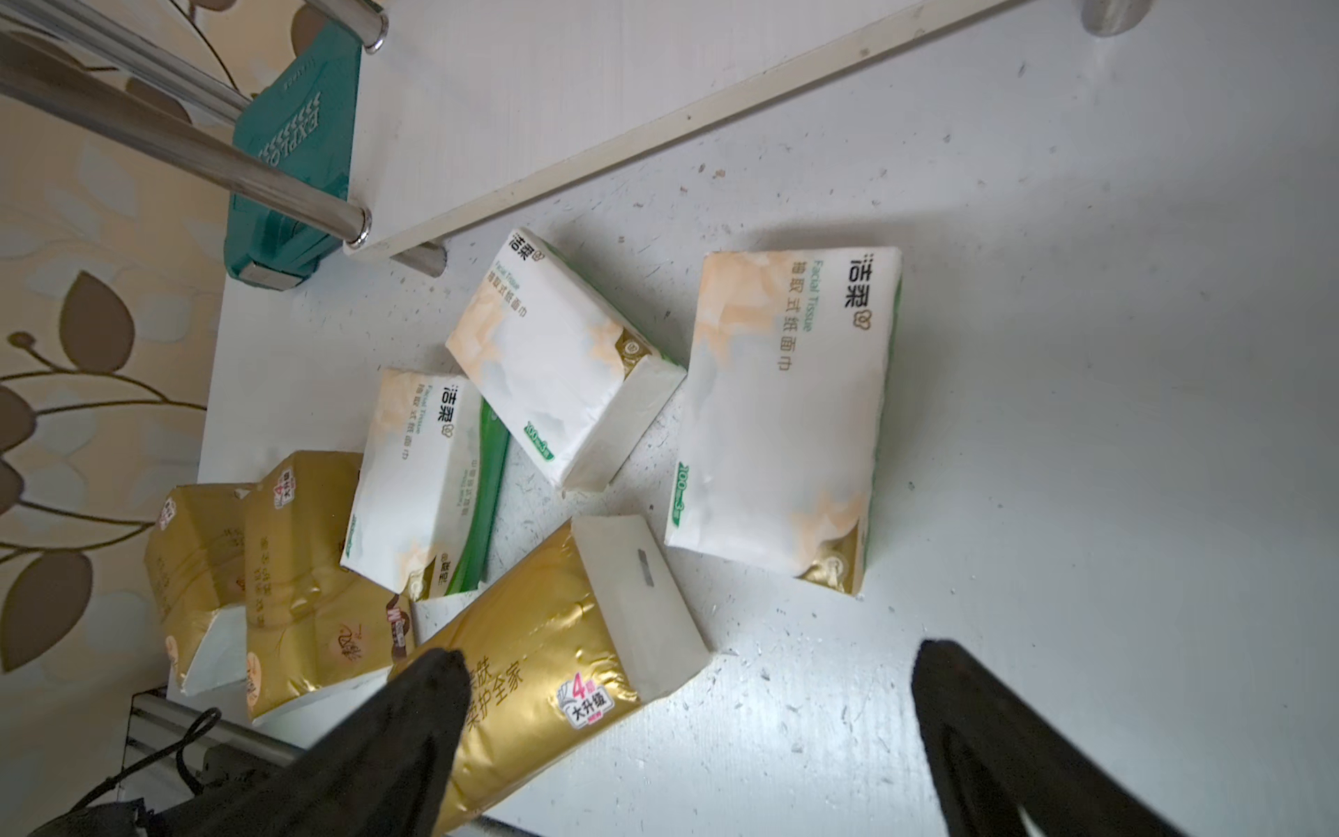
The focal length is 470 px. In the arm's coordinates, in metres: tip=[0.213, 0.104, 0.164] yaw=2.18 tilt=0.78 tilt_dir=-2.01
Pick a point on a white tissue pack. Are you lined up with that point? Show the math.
White tissue pack: pixel (797, 315)
Where the gripper would land if lowered vertically: (821, 575)
Gap right in the image ≈ 0.005 m, ignoring height (the point only appears left of the landing spot because of the viewpoint)
Gap up in the image ≈ 0.110 m
Image right, in the arm's axes = (cos(yaw), sin(yaw)) = (cos(2.18), sin(2.18)) = (-0.572, 0.820)
Image up, in the arm's axes = (-sin(yaw), cos(yaw)) = (-0.820, -0.572)
Move = gap right × image right + gap up × image up = 0.005 × (-0.572, 0.820) + 0.110 × (-0.820, -0.572) = (-0.093, -0.059) m
Target = tip + move = (0.213, 0.104) + (-0.093, -0.059) = (0.120, 0.045) m
Length of the move = √((-0.093)² + (-0.059)²) = 0.110 m
Lined up (within 0.02 m)? 0.110 ≥ 0.02, so no
